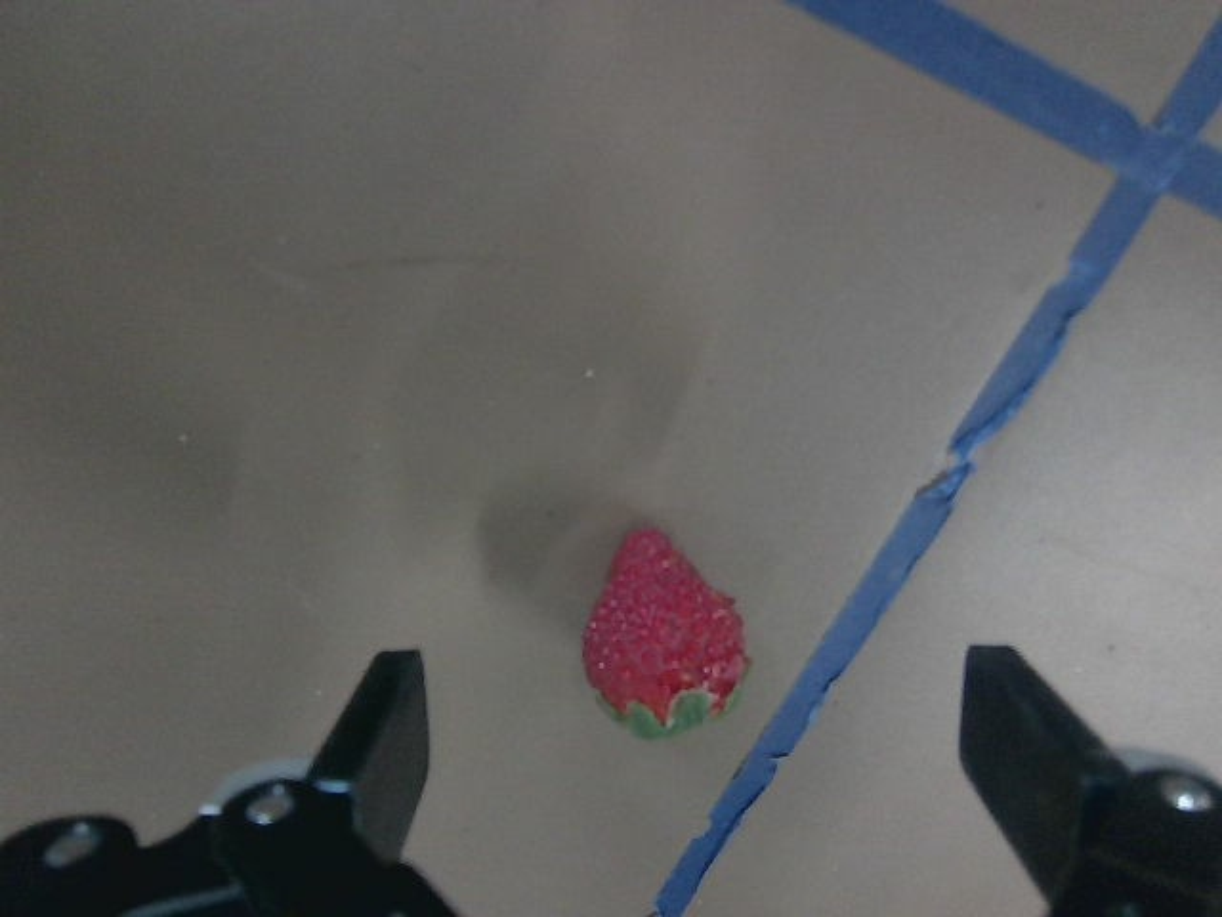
| the strawberry_width | 30 millimeters |
